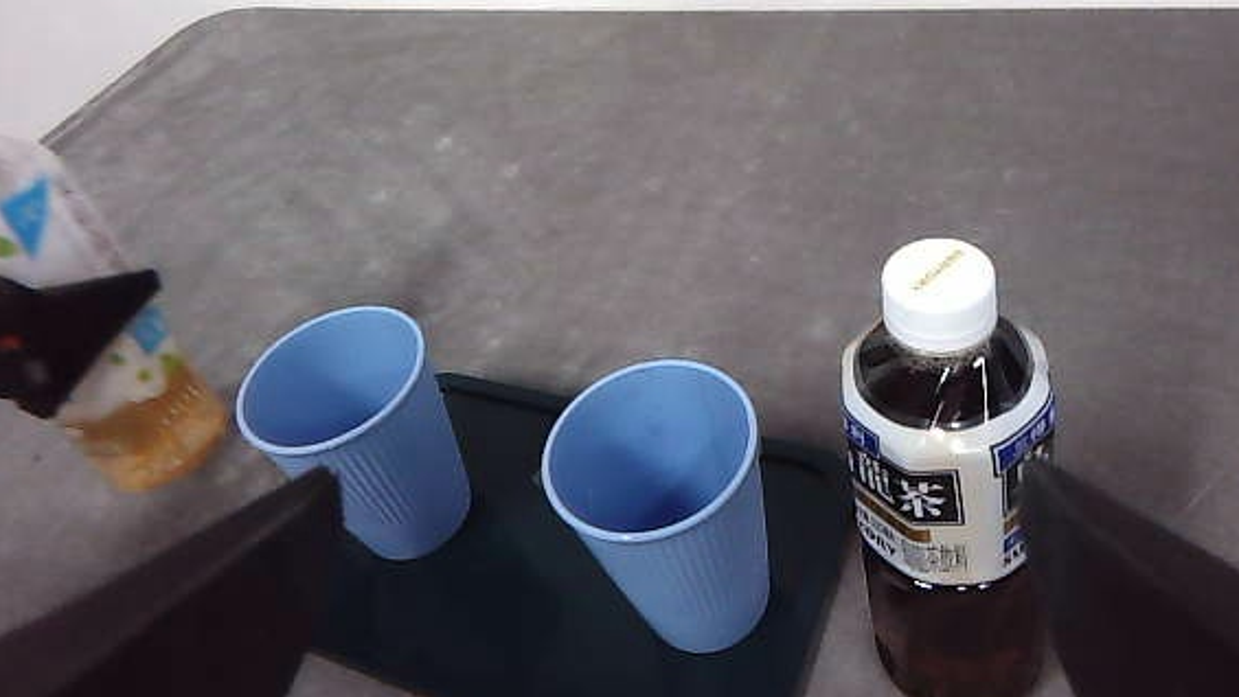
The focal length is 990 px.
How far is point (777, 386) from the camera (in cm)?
51.5
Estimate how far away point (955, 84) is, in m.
0.675
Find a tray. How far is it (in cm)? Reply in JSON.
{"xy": [509, 627], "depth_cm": 44.0}
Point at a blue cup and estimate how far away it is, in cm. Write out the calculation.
Pixel: (343, 397)
Opposite edges: (282, 338), (468, 502)
Span in pixels = sqrt((468 - 282)**2 + (502 - 338)**2) = 248 px
Physical span ~ 11.7 cm
Depth = focal length * physical span / span in pixels = 990 * 11.7 / 248 = 46.7 cm
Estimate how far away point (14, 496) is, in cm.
56.5
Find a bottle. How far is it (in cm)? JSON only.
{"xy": [948, 391], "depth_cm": 27.6}
